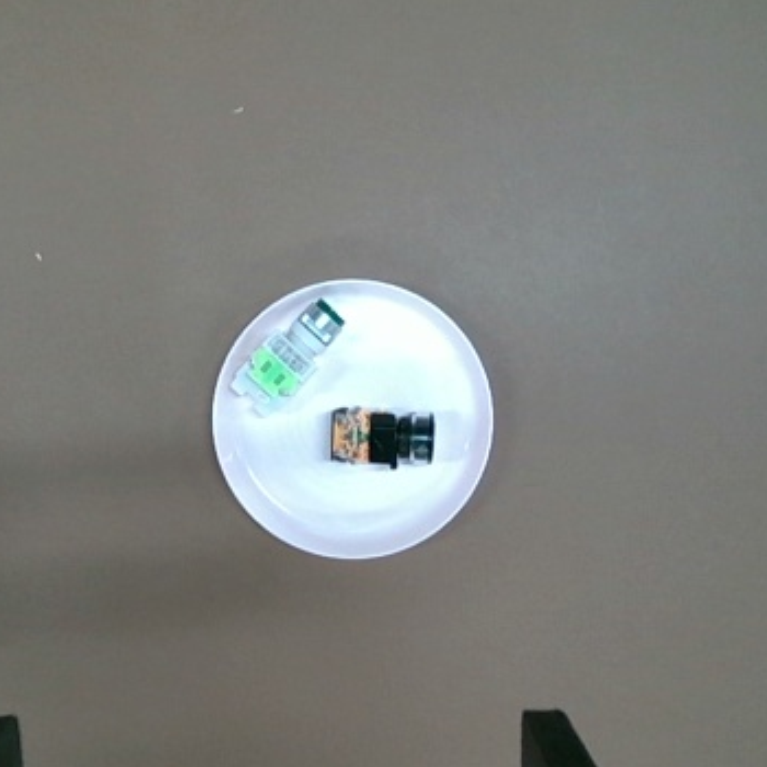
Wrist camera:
(1) What lateral and vertical jog brings the TCP onto the line toward the plate at (402,360)? Answer in a sentence.
Solution: In its own frame, the gripper should go toward the plate at (402,360) by 2.5 inches right and 2.0 inches up.
(2) Checking: how far is the plate at (402,360) from my camera right now? Answer in a sentence.
Solution: The depth at the plate at (402,360) is 22.3 inches.
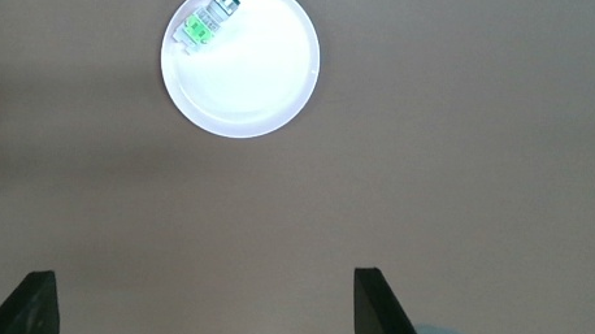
(3) What lateral and vertical jog brings the TCP onto the line toward the plate at (240,87)? Answer in a sentence.
Solution: In its own frame, the gripper should go toward the plate at (240,87) by 0.7 inches right and 0.7 inches up.
(4) Checking: how far is the plate at (240,87) from my camera right now? Answer in a sentence.
Solution: The depth at the plate at (240,87) is 23.8 inches.
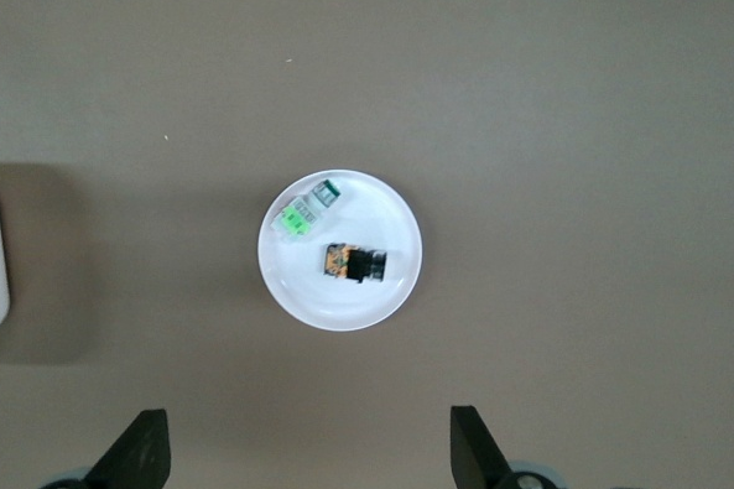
(5) What lateral and vertical jog brings the TCP onto the line toward the plate at (369,216)? Answer in a sentence.
Solution: In its own frame, the gripper should go toward the plate at (369,216) by 1.8 inches right and 1.8 inches up.
(6) Checking: how far is the plate at (369,216) from my camera right now? Answer in a sentence.
Solution: The depth at the plate at (369,216) is 21.5 inches.
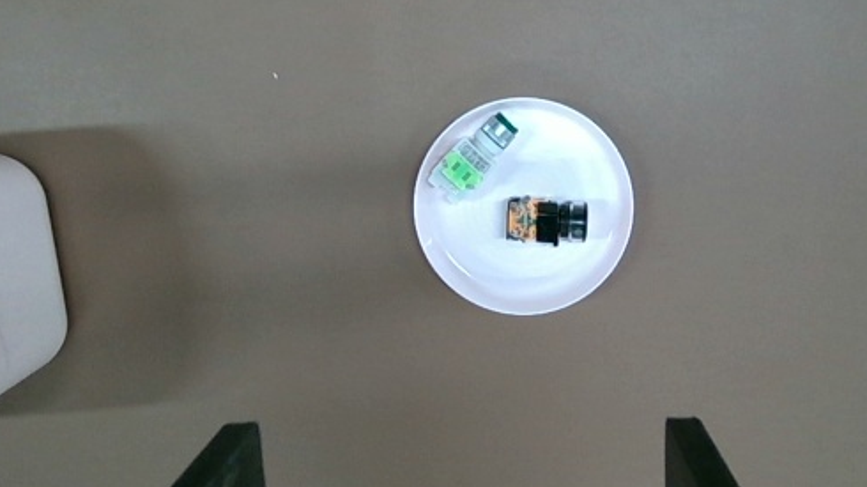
(7) What lateral and vertical jog brings the TCP onto the line toward the plate at (561,158)? Answer in a sentence.
Solution: In its own frame, the gripper should go toward the plate at (561,158) by 2.4 inches right and 1.2 inches up.
(8) Checking: how far is the plate at (561,158) from my camera right now? Answer in a sentence.
Solution: The depth at the plate at (561,158) is 23.0 inches.
